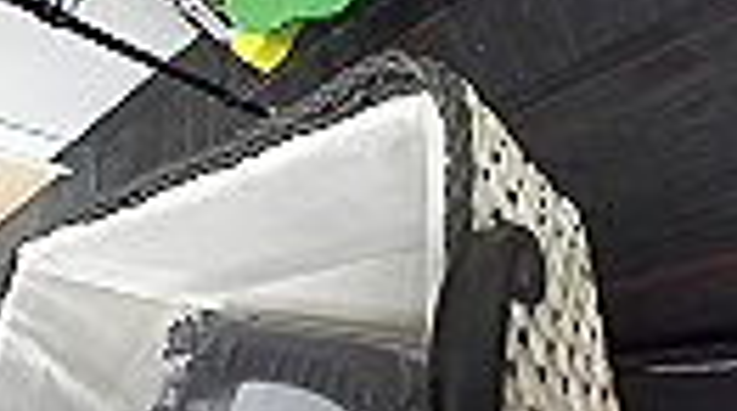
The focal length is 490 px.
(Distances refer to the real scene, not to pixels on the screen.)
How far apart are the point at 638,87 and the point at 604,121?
0.069 m

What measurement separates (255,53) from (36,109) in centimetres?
110.5

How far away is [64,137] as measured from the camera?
1.778 meters

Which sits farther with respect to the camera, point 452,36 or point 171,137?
point 171,137

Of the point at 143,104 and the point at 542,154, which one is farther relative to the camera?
the point at 143,104

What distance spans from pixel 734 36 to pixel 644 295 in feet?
1.299

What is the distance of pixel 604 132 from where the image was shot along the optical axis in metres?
0.794

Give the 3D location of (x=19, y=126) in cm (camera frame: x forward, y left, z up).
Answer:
(167.6, 121.7, 27.5)

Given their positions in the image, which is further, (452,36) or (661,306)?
(452,36)

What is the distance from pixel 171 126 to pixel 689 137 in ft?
4.639

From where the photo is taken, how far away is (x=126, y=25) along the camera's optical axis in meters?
1.363

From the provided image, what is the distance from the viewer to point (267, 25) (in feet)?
2.857

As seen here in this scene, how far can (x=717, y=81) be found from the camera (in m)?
0.716

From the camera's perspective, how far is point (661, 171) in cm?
73.7

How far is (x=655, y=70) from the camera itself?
768mm

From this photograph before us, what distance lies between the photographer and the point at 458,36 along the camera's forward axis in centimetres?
99.9

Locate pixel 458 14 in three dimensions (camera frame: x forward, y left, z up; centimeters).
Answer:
(101.1, -18.5, 39.4)
